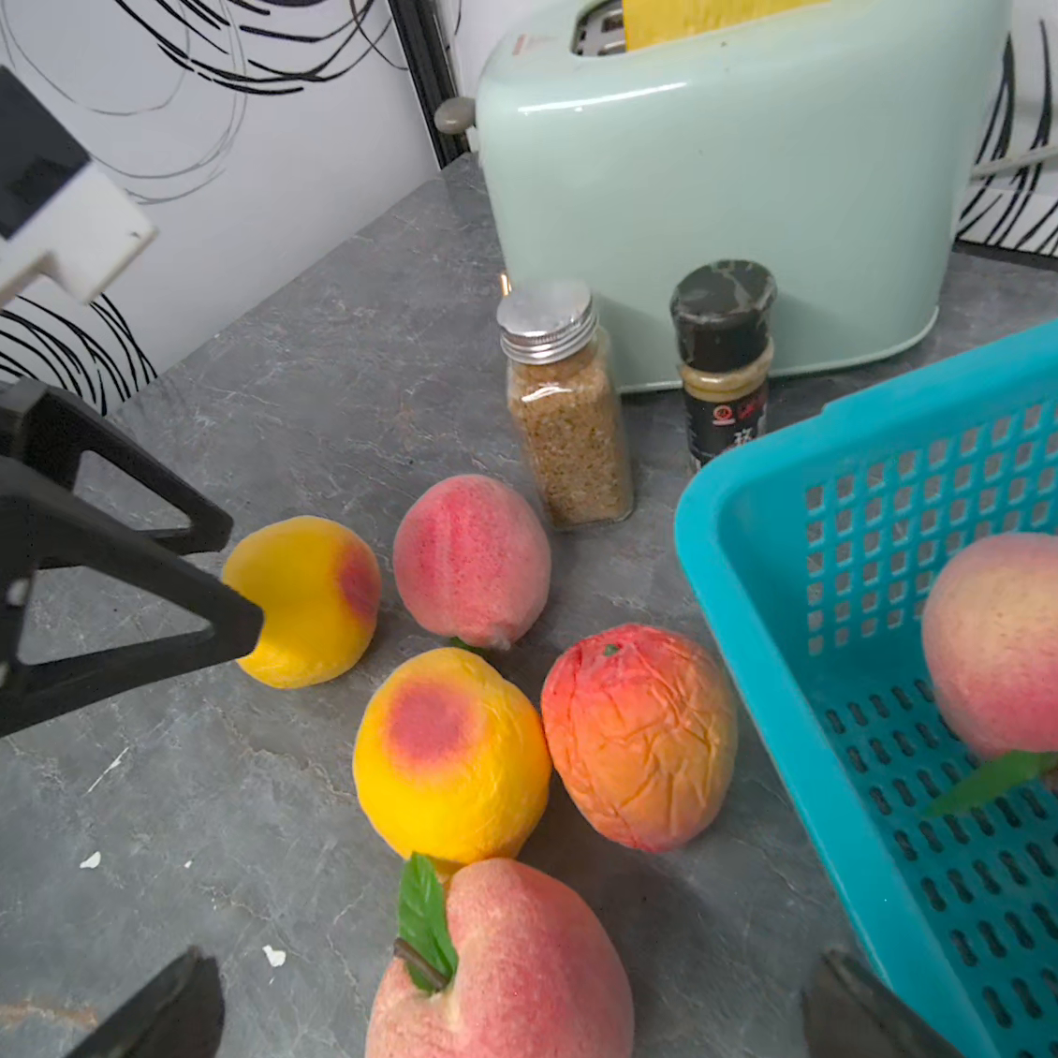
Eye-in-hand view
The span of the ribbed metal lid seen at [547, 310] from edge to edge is 4.0 centimetres.
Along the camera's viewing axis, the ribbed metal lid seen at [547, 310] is 26.4 centimetres out.
